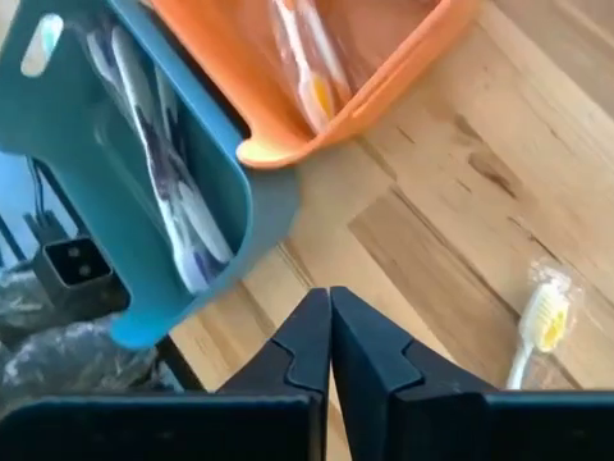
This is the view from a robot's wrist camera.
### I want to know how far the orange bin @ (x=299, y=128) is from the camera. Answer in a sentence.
From the lens, the orange bin @ (x=299, y=128) is about 0.232 m away.

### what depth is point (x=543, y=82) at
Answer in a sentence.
The depth of point (x=543, y=82) is 0.194 m.

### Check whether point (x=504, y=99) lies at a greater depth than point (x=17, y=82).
Nope

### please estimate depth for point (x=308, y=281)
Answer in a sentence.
The camera sees point (x=308, y=281) at a depth of 0.267 m.

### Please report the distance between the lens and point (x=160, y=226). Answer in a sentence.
The distance between the lens and point (x=160, y=226) is 0.309 m.

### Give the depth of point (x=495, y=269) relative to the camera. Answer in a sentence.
The distance between the camera and point (x=495, y=269) comes out to 0.216 m.

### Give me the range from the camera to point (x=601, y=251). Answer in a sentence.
The camera is separated from point (x=601, y=251) by 0.194 m.

